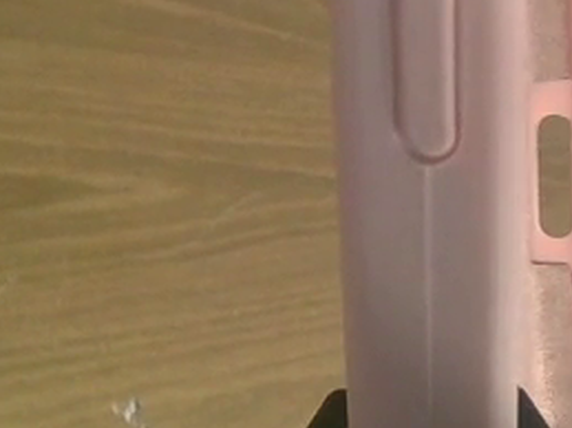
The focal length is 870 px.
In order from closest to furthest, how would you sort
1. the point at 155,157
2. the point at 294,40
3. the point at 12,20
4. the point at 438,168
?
the point at 438,168, the point at 12,20, the point at 155,157, the point at 294,40

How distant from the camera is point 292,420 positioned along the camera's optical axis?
0.994 feet

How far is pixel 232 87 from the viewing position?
287mm

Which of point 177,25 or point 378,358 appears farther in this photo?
point 177,25

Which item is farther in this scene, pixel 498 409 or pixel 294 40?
pixel 294 40

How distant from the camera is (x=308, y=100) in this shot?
31.1 centimetres

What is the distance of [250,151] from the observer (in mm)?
291

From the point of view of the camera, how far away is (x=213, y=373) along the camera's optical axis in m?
0.28

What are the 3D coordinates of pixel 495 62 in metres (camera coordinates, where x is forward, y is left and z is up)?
(0.052, -0.013, 0.009)

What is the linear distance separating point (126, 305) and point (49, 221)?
34 millimetres

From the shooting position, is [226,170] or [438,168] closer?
[438,168]

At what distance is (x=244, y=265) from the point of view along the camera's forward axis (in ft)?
0.95

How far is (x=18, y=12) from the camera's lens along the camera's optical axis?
0.24 metres

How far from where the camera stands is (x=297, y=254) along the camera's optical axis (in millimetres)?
306

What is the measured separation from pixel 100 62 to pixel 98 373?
0.282 ft

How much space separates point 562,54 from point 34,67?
5.84 inches

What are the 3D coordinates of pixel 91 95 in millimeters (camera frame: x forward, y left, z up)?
(250, 53, 33)

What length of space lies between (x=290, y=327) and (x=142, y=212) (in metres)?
0.07

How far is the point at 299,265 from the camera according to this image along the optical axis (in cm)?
30.6

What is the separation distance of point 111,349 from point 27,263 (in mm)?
35

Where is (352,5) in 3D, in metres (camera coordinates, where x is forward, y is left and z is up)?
(0.053, -0.004, 0.013)

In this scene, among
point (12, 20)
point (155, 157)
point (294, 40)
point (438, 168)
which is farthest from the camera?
point (294, 40)

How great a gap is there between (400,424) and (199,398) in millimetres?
221
